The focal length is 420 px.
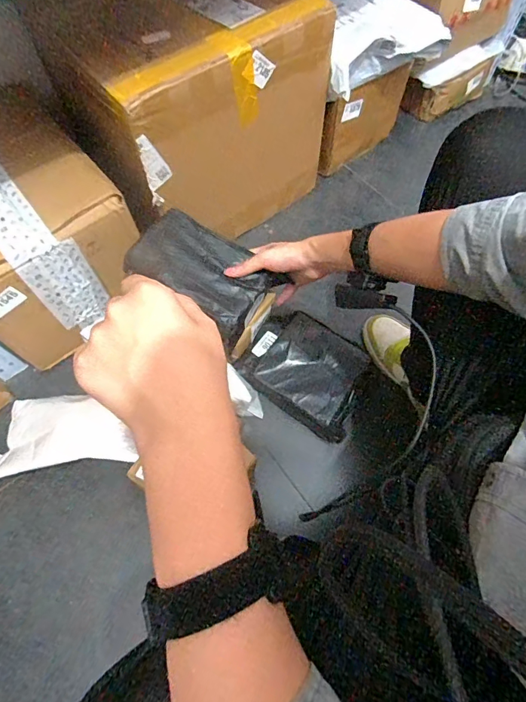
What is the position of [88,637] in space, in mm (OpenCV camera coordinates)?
(-271, 440, 690)

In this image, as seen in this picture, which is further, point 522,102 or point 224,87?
point 522,102

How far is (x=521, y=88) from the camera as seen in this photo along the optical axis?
4.205 ft

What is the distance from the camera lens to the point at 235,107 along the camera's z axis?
2.293 ft

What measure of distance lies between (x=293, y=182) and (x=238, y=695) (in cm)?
98.9

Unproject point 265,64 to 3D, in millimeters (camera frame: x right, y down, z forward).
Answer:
(4, -483, 663)

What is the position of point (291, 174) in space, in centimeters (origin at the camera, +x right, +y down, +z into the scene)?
(6.9, -43.0, 97.5)

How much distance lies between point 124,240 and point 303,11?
1.614 feet

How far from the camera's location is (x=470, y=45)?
3.571 ft

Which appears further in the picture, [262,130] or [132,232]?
[262,130]

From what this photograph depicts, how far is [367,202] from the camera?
1060 mm

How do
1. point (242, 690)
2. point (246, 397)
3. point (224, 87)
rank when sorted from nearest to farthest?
1. point (242, 690)
2. point (246, 397)
3. point (224, 87)

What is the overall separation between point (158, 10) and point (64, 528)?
0.92 metres

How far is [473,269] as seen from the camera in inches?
14.53

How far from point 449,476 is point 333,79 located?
75.1cm

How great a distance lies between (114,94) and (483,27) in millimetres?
1084

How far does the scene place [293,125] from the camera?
0.86 m

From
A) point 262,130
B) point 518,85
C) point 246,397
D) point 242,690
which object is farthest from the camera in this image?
point 518,85

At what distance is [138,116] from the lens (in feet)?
1.93

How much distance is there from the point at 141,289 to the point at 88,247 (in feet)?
1.66

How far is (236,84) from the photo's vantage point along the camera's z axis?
0.66m

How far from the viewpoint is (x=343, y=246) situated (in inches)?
20.06

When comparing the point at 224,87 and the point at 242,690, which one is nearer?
the point at 242,690
